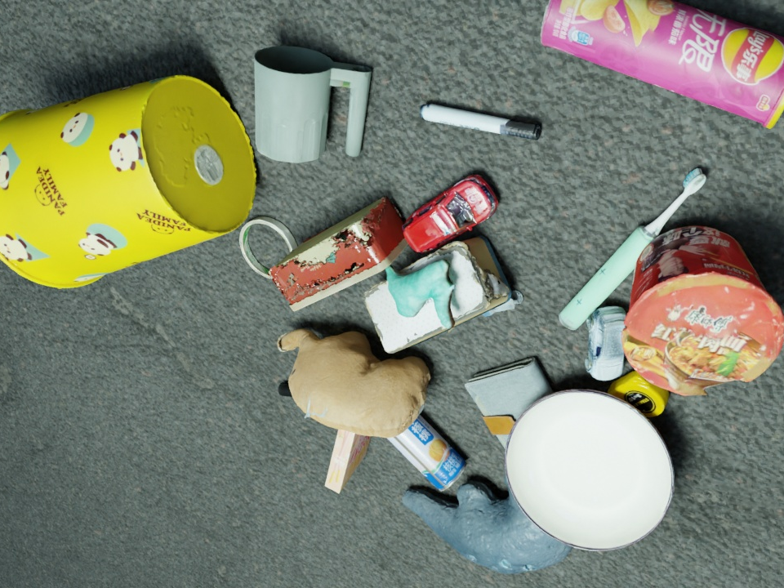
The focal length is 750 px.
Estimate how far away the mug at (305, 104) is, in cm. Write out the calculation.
Endpoints: (254, 104), (367, 104)
Actual size ~ 12.4 cm
Apparent size = 367 - 254 = 113 px
Depth = focal length * actual size / apparent size = 750 * 12.4 / 113 = 82.3 cm
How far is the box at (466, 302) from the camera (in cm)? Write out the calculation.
Endpoints: (370, 318), (498, 264)
Actual size ~ 16.1 cm
Apparent size = sqrt((498 - 370)**2 + (318 - 264)**2) = 139 px
Depth = focal length * actual size / apparent size = 750 * 16.1 / 139 = 86.9 cm
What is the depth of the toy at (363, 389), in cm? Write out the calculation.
Endpoints: (277, 344), (430, 382)
Actual size ~ 19.8 cm
Apparent size = sqrt((430 - 277)**2 + (382 - 344)**2) = 158 px
Depth = focal length * actual size / apparent size = 750 * 19.8 / 158 = 94.0 cm
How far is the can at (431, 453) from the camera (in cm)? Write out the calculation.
Endpoints: (406, 428), (457, 479)
Actual size ~ 9.6 cm
Apparent size = sqrt((457 - 406)**2 + (479 - 428)**2) = 72 px
Depth = focal length * actual size / apparent size = 750 * 9.6 / 72 = 100.0 cm
